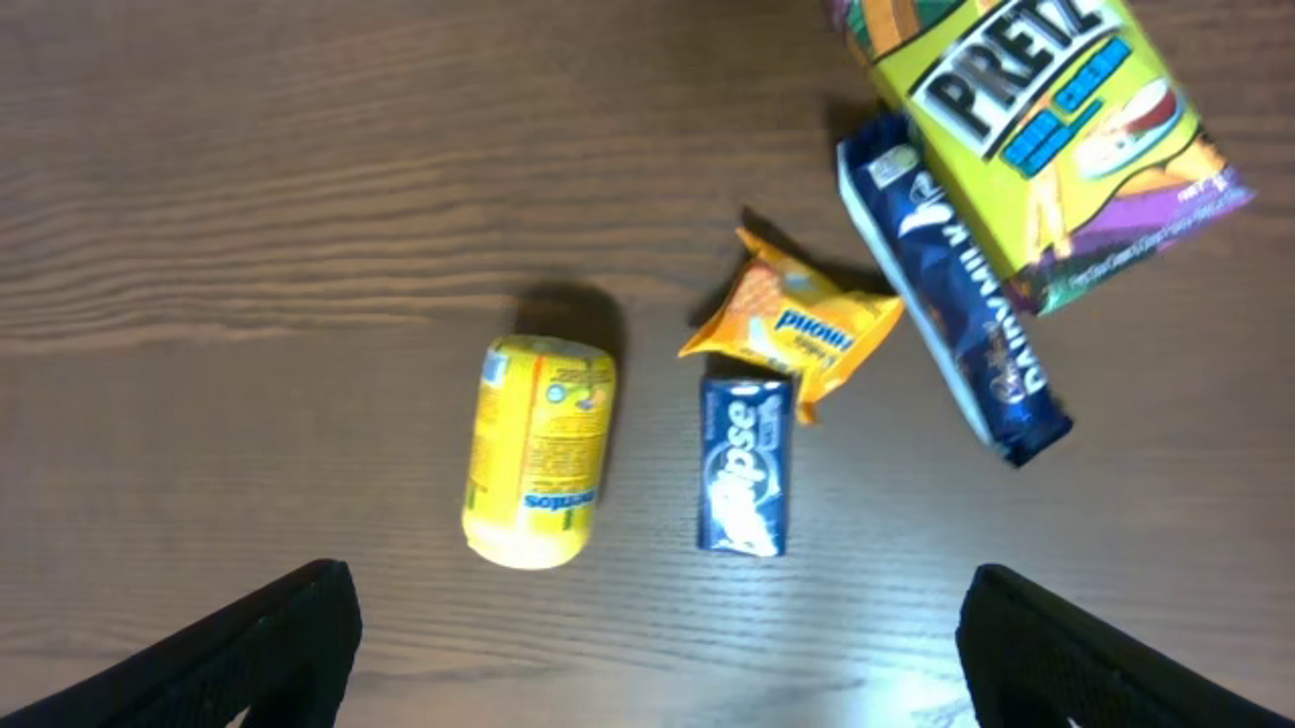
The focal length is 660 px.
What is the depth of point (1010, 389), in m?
0.253
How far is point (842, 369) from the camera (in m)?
0.269
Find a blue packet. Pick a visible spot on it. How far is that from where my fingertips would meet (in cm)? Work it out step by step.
Where the fingertips would meet: pixel (645, 597), depth ≈ 9.5 cm
Blue packet: pixel (933, 261), depth ≈ 25.4 cm
Ahead = object depth − fingertip depth = 25.4 − 9.5 = 15.9 cm
Right of the fingertips ≈ 11.0 cm
Down from the fingertips ≈ -7.4 cm
Straight-line distance = √(ahead² + right² + down²) = √(15.9² + 11.0² + (-7.4)²) = 20.7 cm
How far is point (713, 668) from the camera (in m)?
0.318
